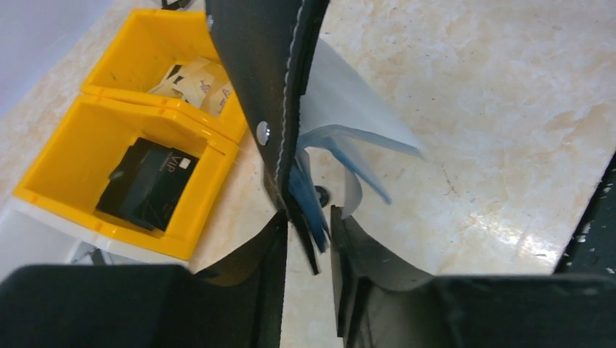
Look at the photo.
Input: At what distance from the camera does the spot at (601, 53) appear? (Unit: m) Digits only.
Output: 0.286
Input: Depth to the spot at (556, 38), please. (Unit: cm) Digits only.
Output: 30.2
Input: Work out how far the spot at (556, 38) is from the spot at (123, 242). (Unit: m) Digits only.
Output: 0.437
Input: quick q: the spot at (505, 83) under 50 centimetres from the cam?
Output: Yes.
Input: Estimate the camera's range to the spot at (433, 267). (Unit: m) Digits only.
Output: 0.255
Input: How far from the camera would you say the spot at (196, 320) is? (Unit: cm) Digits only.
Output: 4.1
